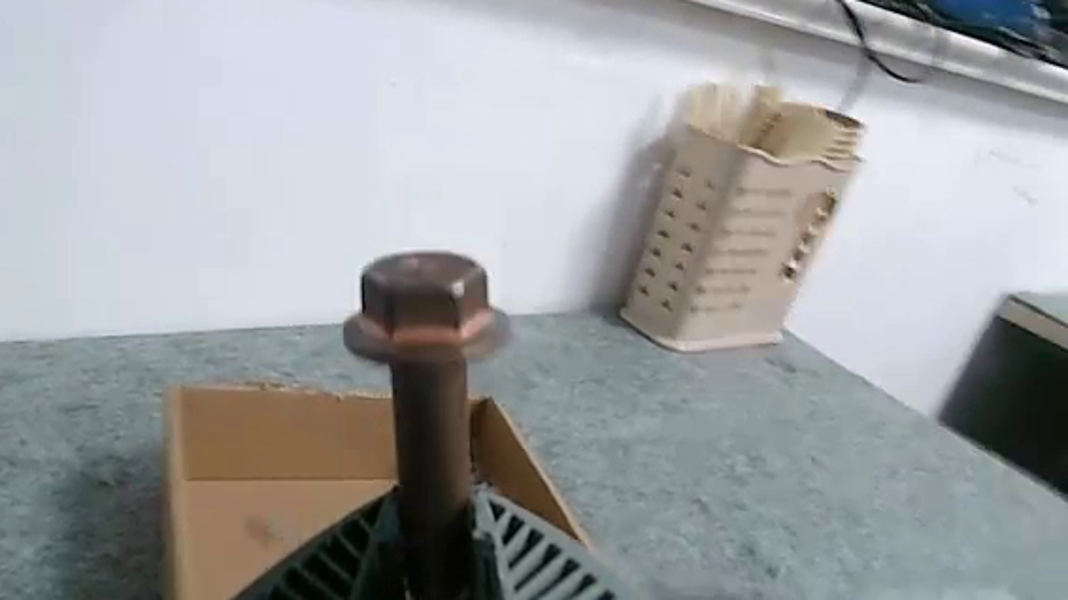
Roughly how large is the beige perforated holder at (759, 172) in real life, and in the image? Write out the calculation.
Actual size ≈ 19.8 cm
Edges: (707, 347), (780, 103)
Size in pixels = sqrt((780 - 707)^2 + (347 - 103)^2) = 255 px
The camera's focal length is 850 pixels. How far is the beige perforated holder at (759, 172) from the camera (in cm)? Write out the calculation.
Depth = focal length * actual size / size in pixels = 850 * 19.8 / 255 = 66.0 cm
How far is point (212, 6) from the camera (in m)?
0.42
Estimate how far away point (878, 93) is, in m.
0.75
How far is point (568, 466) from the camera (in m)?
0.47
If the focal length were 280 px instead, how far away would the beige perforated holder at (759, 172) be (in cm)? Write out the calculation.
Depth = focal length * actual size / size in pixels = 280 * 19.8 / 255 = 21.7 cm
